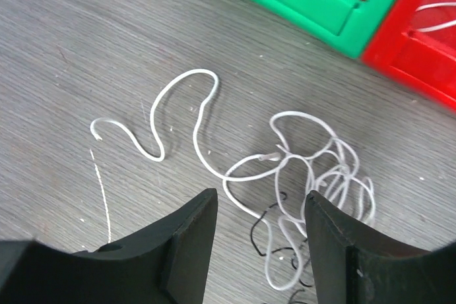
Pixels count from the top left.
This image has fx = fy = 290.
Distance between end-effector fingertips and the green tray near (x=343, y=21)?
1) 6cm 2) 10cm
2
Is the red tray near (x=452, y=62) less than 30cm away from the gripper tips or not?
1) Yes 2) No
1
